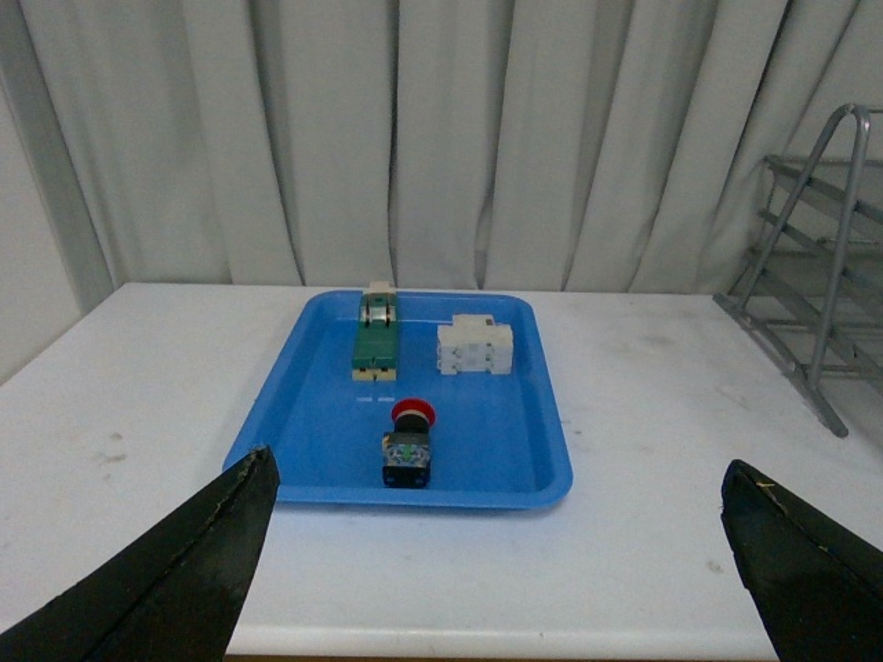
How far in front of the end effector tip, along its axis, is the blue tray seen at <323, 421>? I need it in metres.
About 0.32 metres.
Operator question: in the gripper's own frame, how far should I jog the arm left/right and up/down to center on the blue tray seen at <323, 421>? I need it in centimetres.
Left 12 centimetres, down 25 centimetres.
